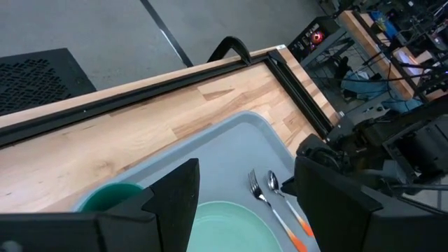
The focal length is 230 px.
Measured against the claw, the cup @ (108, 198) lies left.
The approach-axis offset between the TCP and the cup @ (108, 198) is 4.7 inches.
